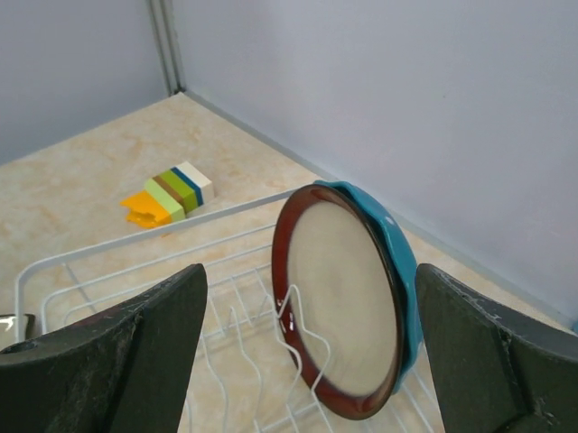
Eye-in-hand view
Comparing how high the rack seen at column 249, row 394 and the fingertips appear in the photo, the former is lower.
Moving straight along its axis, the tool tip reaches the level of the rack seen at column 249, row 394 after 4 centimetres.
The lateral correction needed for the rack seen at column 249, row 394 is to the left.
